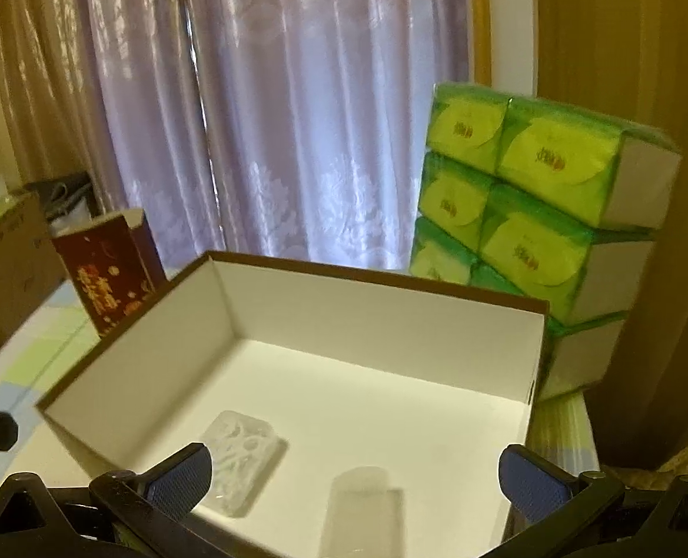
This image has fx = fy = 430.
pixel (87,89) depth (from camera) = 130 cm
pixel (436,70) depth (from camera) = 116 cm
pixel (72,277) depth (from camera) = 47 cm
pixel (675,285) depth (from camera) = 52 cm
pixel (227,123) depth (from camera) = 137 cm
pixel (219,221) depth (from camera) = 153 cm
